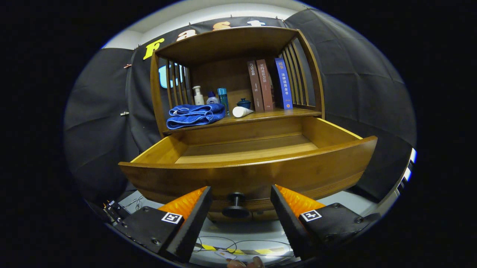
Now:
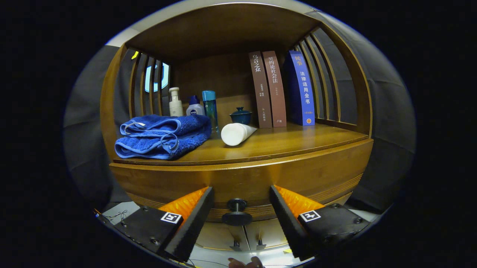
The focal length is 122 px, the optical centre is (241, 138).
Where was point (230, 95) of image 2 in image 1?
[235, 90]
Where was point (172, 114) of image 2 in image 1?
[197, 103]
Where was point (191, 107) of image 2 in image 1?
[210, 99]
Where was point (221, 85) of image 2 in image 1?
[228, 83]
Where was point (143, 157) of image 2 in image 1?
[190, 125]
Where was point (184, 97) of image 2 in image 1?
[203, 92]
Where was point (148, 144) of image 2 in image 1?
[194, 118]
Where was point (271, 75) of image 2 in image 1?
[262, 77]
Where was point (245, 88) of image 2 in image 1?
[245, 84]
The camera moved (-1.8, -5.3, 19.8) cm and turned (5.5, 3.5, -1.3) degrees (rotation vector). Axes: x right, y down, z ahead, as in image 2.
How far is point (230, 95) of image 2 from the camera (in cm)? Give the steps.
Same point in image 1: (235, 90)
Lens distortion: too large to triangulate
Depth ≈ 45.6 cm
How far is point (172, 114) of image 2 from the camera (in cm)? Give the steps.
Same point in image 1: (197, 103)
Lens distortion: too large to triangulate
Depth ≈ 33.6 cm
